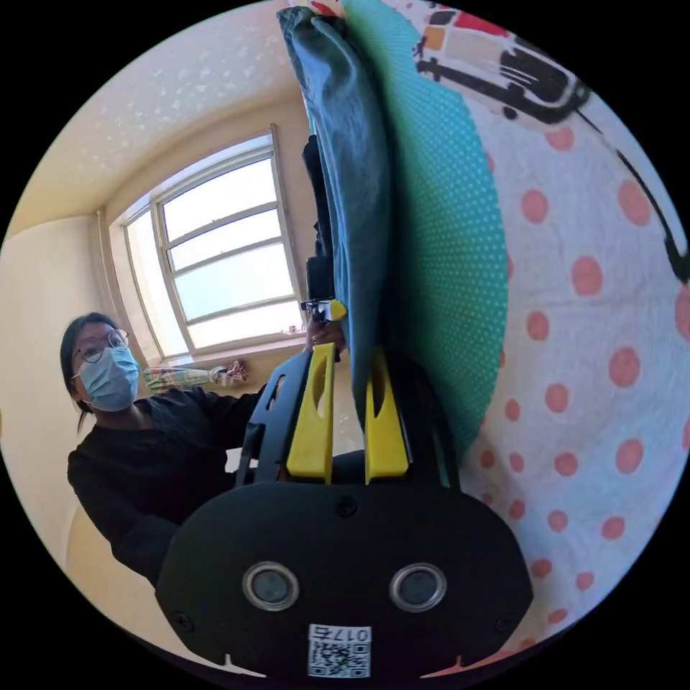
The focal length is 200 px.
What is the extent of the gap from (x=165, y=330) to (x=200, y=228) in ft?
4.766

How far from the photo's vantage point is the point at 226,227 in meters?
1.644

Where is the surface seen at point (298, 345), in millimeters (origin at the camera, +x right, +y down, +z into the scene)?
(-490, -80, 2031)

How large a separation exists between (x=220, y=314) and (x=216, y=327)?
186 millimetres

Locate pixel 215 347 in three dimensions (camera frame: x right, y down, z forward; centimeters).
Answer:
(-159.9, -6.9, 217.5)

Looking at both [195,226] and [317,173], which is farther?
[195,226]

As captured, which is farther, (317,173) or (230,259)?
(230,259)

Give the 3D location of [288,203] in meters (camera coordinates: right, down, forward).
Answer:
(-0.490, -1.263, 1.397)

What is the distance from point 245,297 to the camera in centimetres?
202.5

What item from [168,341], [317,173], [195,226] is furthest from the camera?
[168,341]

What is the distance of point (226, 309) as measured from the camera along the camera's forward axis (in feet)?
6.719

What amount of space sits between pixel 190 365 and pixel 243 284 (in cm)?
121.1

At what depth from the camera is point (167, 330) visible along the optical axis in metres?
2.098

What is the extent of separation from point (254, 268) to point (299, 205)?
817 mm

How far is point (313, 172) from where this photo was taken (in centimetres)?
49.3

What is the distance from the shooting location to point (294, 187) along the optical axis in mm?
1323

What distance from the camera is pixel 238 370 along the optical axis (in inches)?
76.88

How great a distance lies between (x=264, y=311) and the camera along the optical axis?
210.7 centimetres

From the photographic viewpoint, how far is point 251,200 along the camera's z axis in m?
1.557

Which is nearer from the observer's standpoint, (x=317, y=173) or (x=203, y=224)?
(x=317, y=173)

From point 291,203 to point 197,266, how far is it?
1.305 m

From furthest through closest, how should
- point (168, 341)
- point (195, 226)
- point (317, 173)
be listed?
point (168, 341), point (195, 226), point (317, 173)

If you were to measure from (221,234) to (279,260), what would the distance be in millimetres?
740
